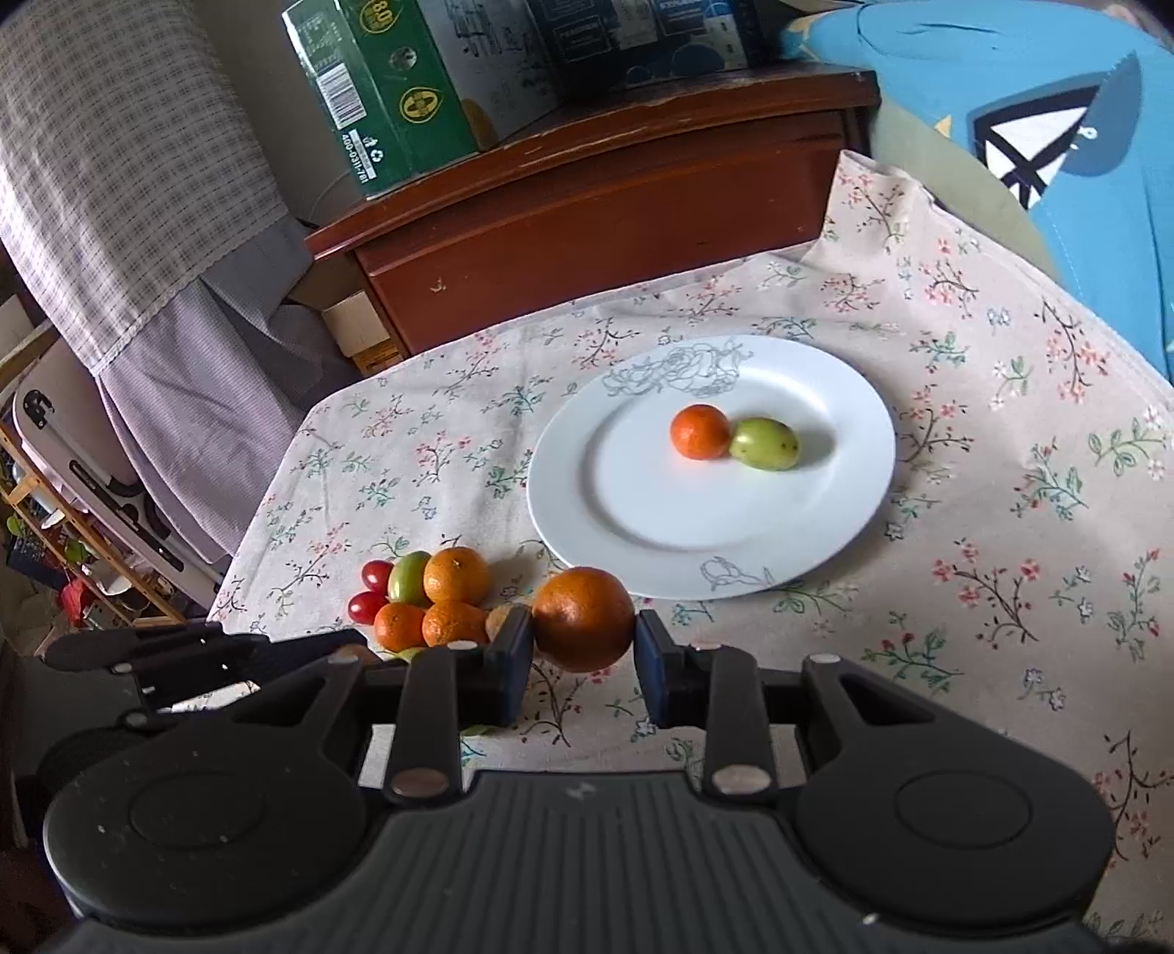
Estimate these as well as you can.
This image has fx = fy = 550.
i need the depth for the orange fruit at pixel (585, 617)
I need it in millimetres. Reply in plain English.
136 millimeters.
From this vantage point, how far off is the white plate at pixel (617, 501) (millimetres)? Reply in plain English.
The depth is 295 millimeters.
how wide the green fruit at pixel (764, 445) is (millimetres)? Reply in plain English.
Something like 35 millimeters.
